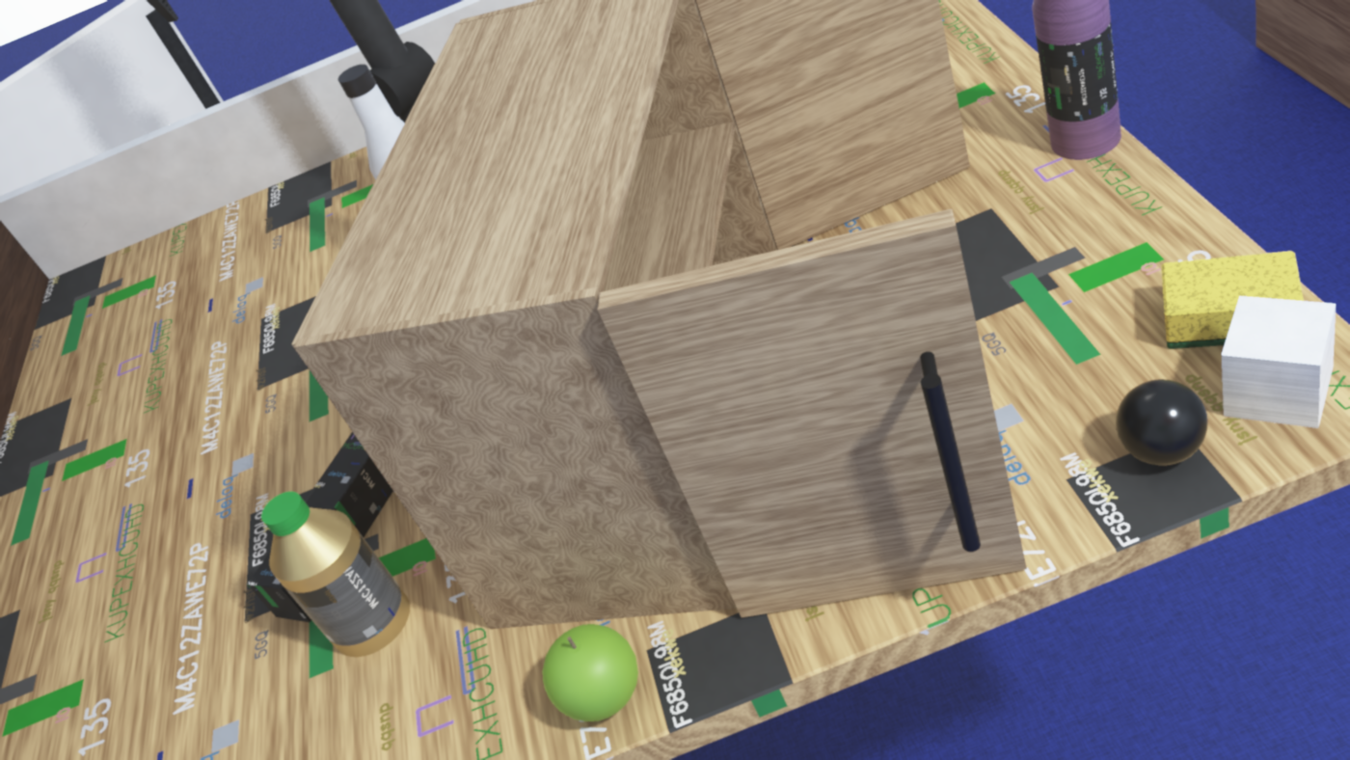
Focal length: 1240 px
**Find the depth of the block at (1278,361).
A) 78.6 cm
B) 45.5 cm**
A)

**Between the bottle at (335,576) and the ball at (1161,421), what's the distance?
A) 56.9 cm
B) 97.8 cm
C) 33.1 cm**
A)

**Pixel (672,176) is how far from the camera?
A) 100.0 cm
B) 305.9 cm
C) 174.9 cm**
A)

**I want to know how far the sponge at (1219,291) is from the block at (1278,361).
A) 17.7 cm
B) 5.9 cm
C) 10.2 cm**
C)

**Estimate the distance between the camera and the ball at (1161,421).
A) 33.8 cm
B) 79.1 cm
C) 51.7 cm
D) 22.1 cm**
B)

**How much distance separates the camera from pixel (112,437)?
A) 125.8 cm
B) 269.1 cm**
A)

